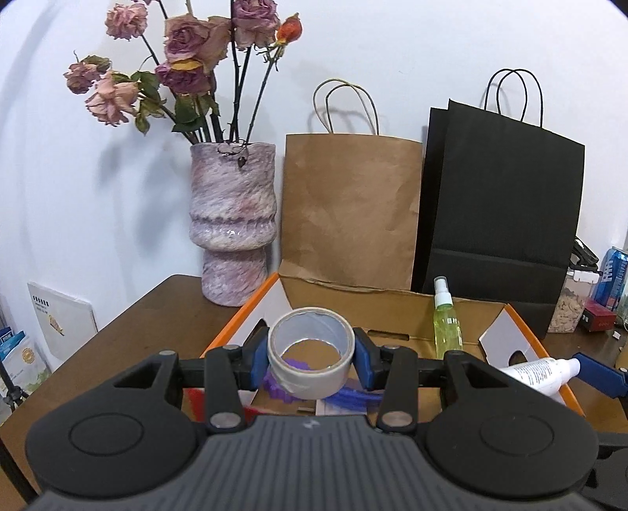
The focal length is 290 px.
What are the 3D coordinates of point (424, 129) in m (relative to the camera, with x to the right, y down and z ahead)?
(0.180, -0.214, 0.412)

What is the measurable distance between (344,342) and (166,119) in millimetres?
538

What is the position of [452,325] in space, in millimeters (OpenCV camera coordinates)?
(163, 73, 307)

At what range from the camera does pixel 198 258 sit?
1.791 ft

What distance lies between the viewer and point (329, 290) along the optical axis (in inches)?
15.19

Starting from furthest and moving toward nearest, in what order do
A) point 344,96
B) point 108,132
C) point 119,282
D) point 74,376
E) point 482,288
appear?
point 119,282
point 108,132
point 344,96
point 482,288
point 74,376

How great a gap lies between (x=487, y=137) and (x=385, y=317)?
0.284 meters

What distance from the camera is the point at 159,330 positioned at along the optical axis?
355 mm

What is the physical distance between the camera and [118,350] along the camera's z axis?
0.301 meters

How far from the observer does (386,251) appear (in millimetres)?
408

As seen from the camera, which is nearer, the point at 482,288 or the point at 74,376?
the point at 74,376

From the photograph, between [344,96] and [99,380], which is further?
[344,96]

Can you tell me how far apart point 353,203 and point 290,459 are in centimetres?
38.4

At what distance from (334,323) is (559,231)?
40.8 centimetres

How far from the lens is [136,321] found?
364 mm

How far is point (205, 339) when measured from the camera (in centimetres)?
35.2

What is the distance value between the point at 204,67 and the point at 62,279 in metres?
0.794

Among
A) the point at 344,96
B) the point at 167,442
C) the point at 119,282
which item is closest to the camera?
the point at 167,442

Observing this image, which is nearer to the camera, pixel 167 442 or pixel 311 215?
pixel 167 442

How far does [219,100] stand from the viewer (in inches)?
17.32

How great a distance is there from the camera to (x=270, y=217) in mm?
420

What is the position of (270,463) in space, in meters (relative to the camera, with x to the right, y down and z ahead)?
(-0.008, 0.038, 0.045)

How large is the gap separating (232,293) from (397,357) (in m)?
0.361
